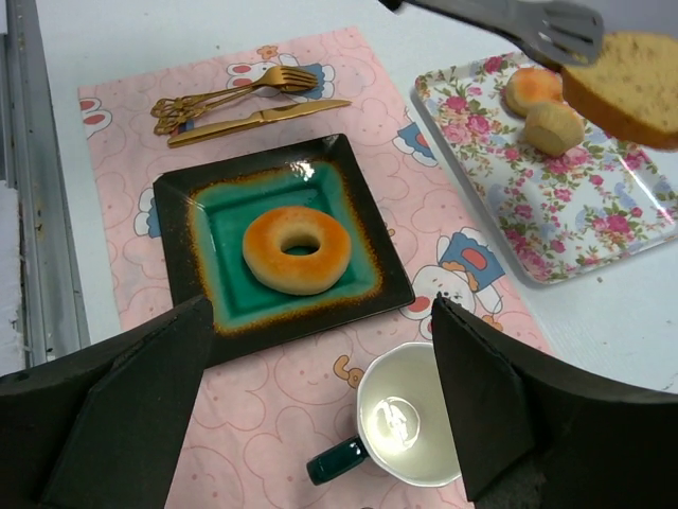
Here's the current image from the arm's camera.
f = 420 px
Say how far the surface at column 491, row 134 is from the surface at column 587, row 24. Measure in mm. 193 millimetres
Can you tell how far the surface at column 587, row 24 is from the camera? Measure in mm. 296 millimetres
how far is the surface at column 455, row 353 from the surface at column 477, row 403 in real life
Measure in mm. 21 millimetres
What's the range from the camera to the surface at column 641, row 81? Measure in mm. 285 millimetres
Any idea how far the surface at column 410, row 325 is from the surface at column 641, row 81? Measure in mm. 254 millimetres
